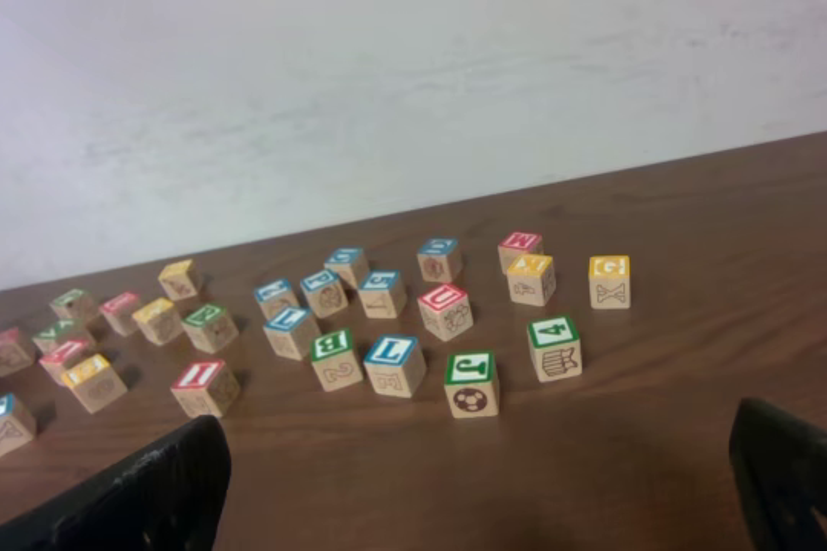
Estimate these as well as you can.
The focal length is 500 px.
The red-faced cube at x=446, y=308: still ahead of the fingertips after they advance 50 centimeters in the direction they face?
no
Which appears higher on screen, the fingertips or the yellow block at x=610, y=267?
The yellow block at x=610, y=267 is higher in the photo.
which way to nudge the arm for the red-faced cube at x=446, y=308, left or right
Left, that's it.
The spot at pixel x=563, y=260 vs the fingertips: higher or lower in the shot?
In the shot, the spot at pixel x=563, y=260 appears higher than the fingertips.
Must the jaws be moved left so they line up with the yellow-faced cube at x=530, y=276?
no
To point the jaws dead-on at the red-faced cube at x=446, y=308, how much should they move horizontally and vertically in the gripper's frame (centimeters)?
The in-plane displacement from the gripper axis to the red-faced cube at x=446, y=308 amounts to 1.8 centimeters left and 11.2 centimeters down.
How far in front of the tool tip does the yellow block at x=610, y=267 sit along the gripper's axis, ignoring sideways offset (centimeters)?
Still 28.1 centimeters.
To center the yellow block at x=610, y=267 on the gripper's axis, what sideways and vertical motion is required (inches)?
To center the yellow block at x=610, y=267 on the tool axis, the gripper moves 4.3 inches right and 3.3 inches down.
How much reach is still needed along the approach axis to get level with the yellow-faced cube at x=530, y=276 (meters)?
Approx. 0.289 meters.
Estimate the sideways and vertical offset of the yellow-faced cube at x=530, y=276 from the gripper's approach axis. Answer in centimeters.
Move the gripper 4.9 centimeters right and 9.6 centimeters down.
